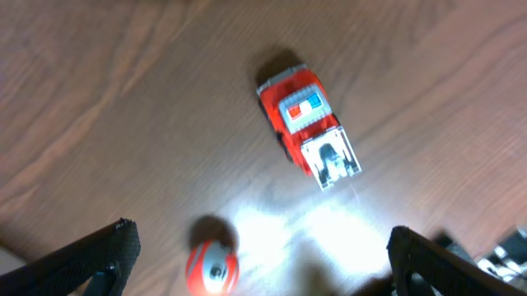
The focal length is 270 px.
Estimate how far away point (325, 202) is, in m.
0.317
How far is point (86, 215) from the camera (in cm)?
30.6
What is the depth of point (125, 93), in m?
0.281
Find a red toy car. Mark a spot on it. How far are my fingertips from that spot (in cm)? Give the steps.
Where the fingertips would meet: at (260, 244), depth ≈ 9.5 cm
Red toy car: at (314, 142), depth ≈ 22.8 cm
Ahead = object depth - fingertip depth = 22.8 - 9.5 = 13.3 cm
Right of the fingertips ≈ 4.5 cm
Down from the fingertips ≈ -3.8 cm
Total distance = √(ahead² + right² + down²) = √(13.3² + 4.5² + (-3.8)²) = 14.5 cm
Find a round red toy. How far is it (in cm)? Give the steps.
Position in the image: (211, 270)
Edges: (185, 268), (238, 268)
Span in the image = 238 - 185 = 53 px
Real span ≈ 5.5 cm
Depth = focal length × real span / span in the image = 270 × 5.5 / 53 = 28.0 cm
